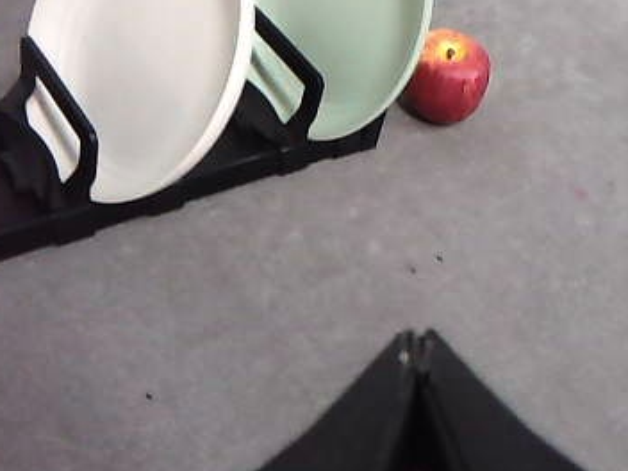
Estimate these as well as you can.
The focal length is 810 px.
Depth-wise, which is further back, pixel <227, 97> or pixel <541, 225>? -> pixel <541, 225>
Work out how far pixel <553, 343> is from the camera's viewpoint. Give it in inches. Digits only. -> 21.0
Taking 50 inches as the threshold, is pixel <113, 323> beyond it from the camera? -> No.
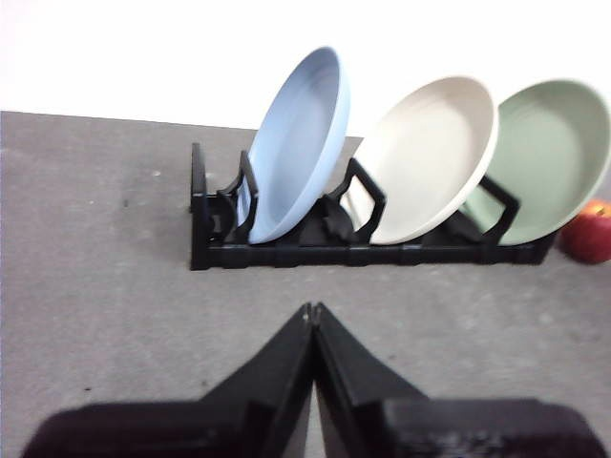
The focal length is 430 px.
Depth-wise, which is further back, pixel <43, 19> or pixel <377, 237>? -> pixel <43, 19>
Work out how far pixel <373, 100> is from the camera's viewpoint. Give it in inches. Digits only. -> 30.5
Taking 42 inches as the threshold, is pixel <355, 215> beyond it from the camera? -> No.
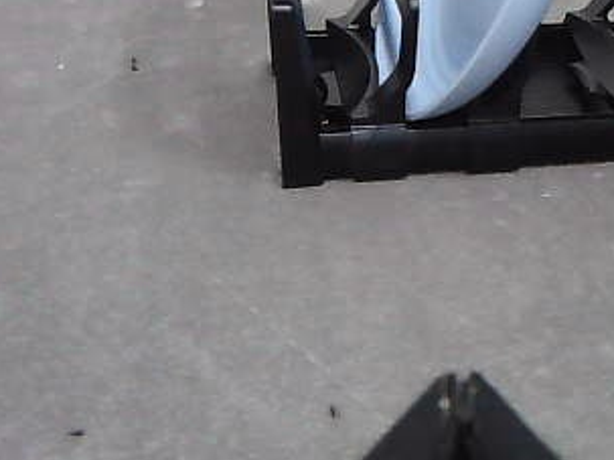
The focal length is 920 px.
Depth-wise, which is further back, pixel <533, 418> or pixel <454, 96>? -> pixel <454, 96>
Work out how far pixel <436, 152> is from the camera's viewpoint. Give it in inches. Digits only. -> 15.0
Taking 8.9 inches as the threshold, is pixel <436, 319> beyond it from the camera? -> Yes.
